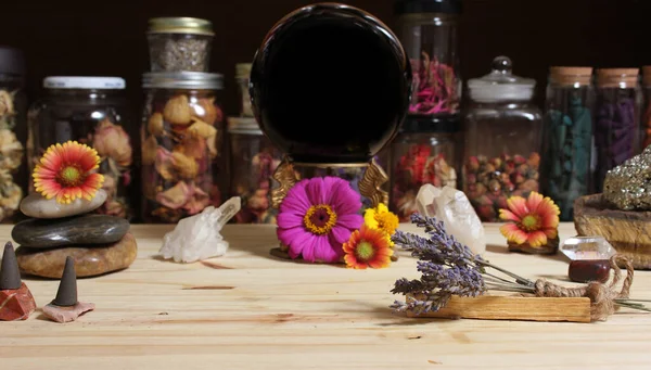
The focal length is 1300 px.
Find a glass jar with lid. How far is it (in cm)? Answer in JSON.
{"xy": [500, 139], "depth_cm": 107.8}
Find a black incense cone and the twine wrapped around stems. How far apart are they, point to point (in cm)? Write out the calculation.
Black incense cone: at (67, 285), depth ≈ 73.8 cm
Twine wrapped around stems: at (595, 290), depth ≈ 73.8 cm
Difference in the image plane ≈ 30.0 cm
Depth difference = 73.8 - 73.8 = 0.0 cm
Total distance = sqrt(difference in the image plane^2 + depth difference^2) = sqrt(30.0^2 + 0.0^2) = 30.0 cm
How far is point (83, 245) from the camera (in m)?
0.830
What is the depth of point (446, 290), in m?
0.724
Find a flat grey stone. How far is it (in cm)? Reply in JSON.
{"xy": [69, 231], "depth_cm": 82.0}
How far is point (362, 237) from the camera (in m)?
0.875
